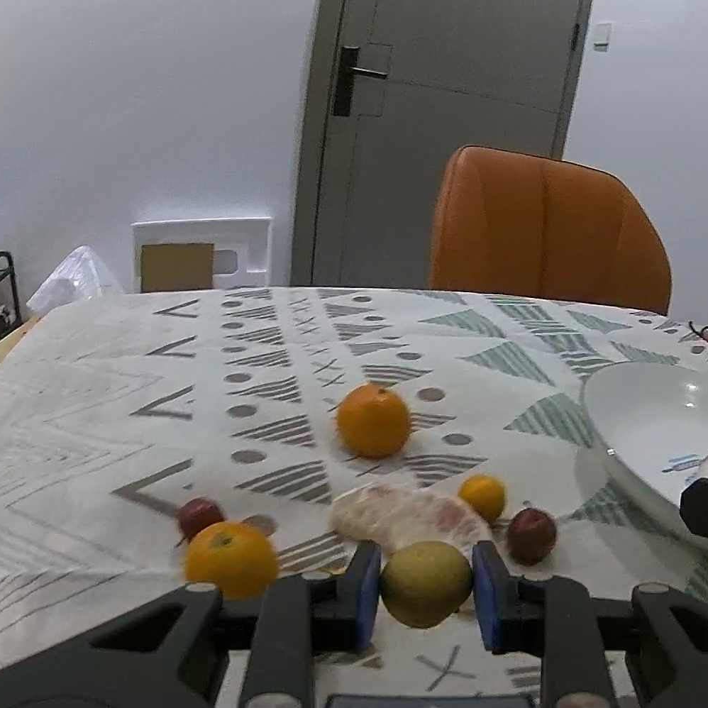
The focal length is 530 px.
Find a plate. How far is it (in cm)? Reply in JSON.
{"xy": [657, 420], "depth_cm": 36.7}
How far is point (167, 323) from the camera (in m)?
0.41
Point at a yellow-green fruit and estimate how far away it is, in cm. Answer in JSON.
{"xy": [425, 583], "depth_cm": 12.9}
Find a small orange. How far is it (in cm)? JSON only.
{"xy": [373, 420], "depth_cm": 28.8}
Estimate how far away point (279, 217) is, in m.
1.54
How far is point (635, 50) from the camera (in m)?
1.19
